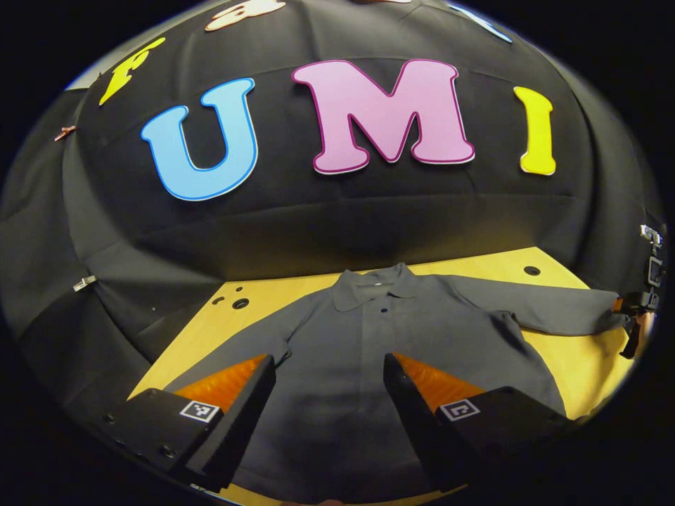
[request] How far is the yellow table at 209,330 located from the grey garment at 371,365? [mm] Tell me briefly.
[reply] The distance from the yellow table at 209,330 to the grey garment at 371,365 is 410 mm.
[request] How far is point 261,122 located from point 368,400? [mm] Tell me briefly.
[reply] The distance from point 261,122 to point 368,400 is 609 mm.
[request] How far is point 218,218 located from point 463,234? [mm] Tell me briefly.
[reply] The distance from point 218,218 to point 463,234 is 642 mm.
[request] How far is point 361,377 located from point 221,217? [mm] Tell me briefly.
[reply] The distance from point 361,377 to point 221,217 is 520 mm.
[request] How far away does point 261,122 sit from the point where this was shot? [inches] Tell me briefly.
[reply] The camera is separated from point 261,122 by 15.1 in.
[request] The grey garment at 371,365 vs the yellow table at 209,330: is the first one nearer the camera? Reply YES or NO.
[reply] YES
